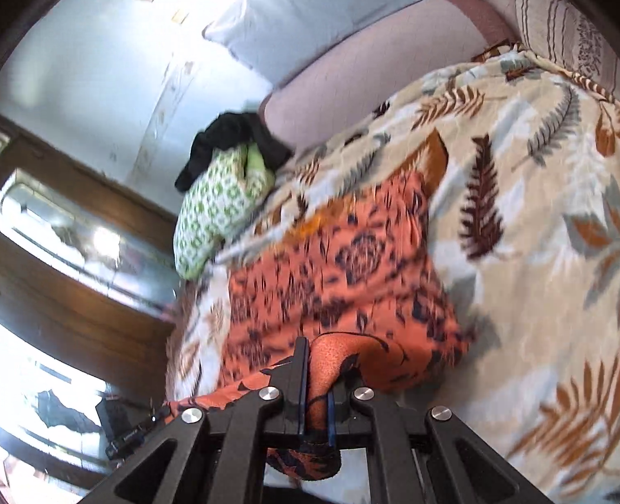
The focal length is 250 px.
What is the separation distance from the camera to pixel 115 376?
820 mm

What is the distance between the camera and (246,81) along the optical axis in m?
0.762

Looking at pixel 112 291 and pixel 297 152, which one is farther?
pixel 112 291

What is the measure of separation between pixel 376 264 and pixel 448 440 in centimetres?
28.1

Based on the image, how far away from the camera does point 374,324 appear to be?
0.970ft

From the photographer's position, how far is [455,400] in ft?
0.603

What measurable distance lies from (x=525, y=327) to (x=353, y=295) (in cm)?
22.3

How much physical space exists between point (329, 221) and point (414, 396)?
0.335 m

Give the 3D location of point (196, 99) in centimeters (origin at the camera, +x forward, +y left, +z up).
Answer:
(81.5, 46.0, 64.0)

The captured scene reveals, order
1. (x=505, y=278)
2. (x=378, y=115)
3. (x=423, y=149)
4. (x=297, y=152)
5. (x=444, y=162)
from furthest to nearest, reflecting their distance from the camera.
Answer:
1. (x=297, y=152)
2. (x=378, y=115)
3. (x=423, y=149)
4. (x=444, y=162)
5. (x=505, y=278)

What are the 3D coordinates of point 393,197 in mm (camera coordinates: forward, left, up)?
(353, -122, 83)

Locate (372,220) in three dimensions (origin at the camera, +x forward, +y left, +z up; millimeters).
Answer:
(373, -94, 49)

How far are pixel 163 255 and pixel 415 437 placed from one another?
1.468 meters

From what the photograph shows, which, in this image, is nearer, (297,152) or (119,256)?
(297,152)

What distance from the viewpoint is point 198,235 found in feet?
2.508

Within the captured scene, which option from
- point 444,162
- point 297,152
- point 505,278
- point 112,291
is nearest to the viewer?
point 505,278

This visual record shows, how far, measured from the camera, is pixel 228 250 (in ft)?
2.438

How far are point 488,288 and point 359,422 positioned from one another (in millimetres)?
233

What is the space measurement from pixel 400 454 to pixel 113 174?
1.654 metres

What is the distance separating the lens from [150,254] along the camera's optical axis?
3.890ft

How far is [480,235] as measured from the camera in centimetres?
25.1

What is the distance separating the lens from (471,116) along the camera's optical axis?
317mm

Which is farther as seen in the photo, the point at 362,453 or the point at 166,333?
the point at 166,333
